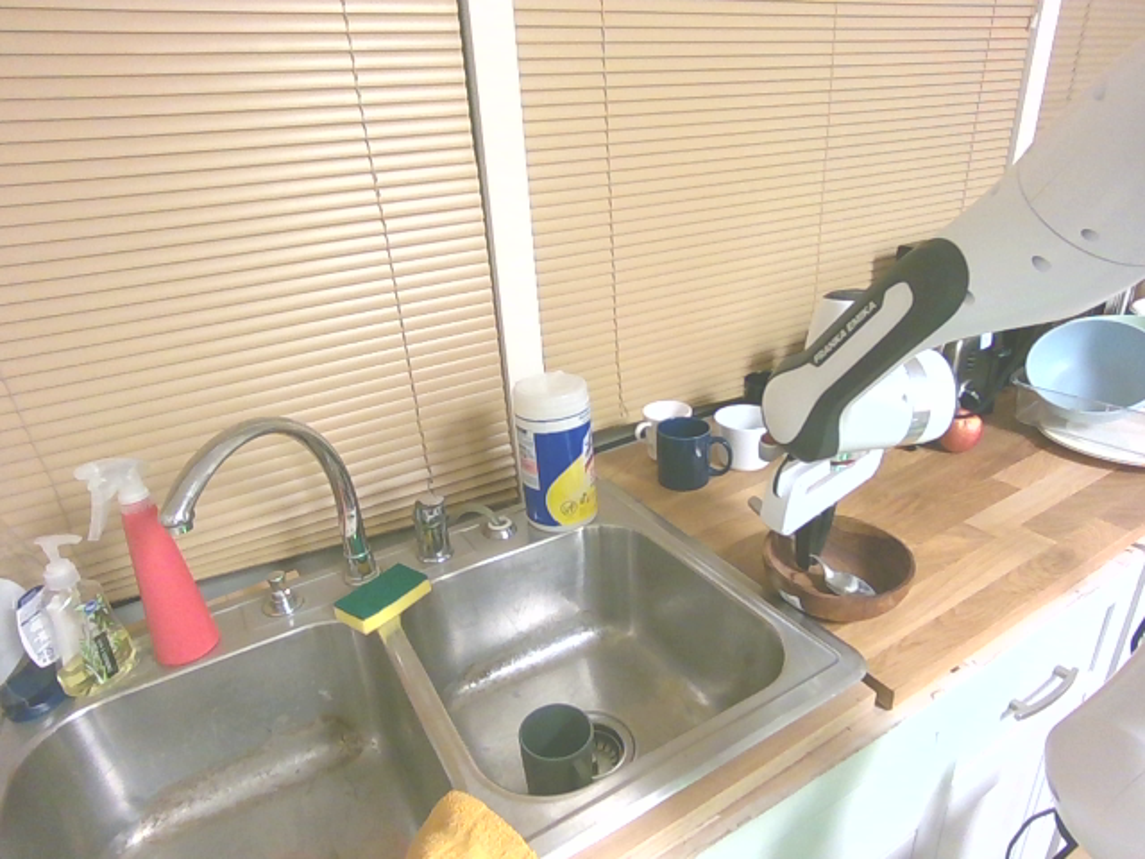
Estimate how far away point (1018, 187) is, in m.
0.461
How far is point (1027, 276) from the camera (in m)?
0.465
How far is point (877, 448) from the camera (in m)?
0.660
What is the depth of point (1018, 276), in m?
0.468
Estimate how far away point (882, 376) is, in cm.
56.5
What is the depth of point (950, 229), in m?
0.505
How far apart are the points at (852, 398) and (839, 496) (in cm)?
27.6
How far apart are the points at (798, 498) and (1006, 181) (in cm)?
37.7
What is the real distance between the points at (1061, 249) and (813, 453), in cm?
25.4
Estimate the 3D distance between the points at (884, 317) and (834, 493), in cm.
32.9
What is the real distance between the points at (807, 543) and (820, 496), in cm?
8.8
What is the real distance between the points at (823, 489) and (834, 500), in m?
0.039
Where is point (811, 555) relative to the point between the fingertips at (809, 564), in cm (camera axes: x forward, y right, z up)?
-2.3, -0.5, 1.5
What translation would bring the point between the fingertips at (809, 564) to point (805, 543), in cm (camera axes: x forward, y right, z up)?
-2.6, -1.3, 3.1
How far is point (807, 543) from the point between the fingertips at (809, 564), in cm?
4.4
